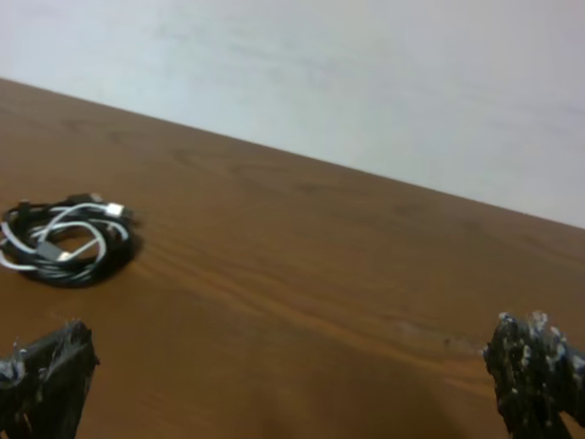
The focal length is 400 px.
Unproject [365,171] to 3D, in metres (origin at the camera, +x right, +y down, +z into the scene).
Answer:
(0.113, -0.076, 0.624)

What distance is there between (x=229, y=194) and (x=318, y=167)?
16.3 cm

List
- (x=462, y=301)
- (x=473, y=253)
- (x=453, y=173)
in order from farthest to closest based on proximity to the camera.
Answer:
(x=453, y=173)
(x=473, y=253)
(x=462, y=301)

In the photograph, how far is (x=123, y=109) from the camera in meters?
0.691

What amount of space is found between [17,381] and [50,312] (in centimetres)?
27.9

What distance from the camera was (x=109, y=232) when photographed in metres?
0.361

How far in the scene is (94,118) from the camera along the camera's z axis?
642 mm

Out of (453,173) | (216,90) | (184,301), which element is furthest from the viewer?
(216,90)

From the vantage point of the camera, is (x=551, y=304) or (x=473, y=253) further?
(x=473, y=253)

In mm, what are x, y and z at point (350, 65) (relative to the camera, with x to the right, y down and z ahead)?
(82, -218, 558)

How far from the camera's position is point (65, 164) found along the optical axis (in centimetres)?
50.5

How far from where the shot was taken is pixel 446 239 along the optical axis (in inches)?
18.79

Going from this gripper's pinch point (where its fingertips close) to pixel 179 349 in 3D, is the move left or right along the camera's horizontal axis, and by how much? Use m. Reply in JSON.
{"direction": "left", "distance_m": 0.083}

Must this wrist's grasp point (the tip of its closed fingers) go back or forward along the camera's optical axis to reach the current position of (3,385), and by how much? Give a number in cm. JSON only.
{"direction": "back", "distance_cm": 2.6}

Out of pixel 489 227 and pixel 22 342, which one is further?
pixel 489 227

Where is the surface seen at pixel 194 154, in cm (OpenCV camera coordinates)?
(-14.4, -9.6, 57.7)

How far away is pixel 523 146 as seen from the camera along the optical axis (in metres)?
0.542

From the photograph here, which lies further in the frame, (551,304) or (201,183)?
(201,183)

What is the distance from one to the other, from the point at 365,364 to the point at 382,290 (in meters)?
0.091

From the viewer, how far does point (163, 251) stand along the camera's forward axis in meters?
0.387

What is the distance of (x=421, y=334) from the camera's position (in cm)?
34.2

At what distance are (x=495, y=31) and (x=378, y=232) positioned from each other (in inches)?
11.47

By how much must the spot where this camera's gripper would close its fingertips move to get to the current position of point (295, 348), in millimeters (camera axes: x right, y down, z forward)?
(5, 67, 218)

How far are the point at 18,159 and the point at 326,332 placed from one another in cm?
45.0

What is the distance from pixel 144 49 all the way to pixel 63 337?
65.7cm

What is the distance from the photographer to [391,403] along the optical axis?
285 millimetres

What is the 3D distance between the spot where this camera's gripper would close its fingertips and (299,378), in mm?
212
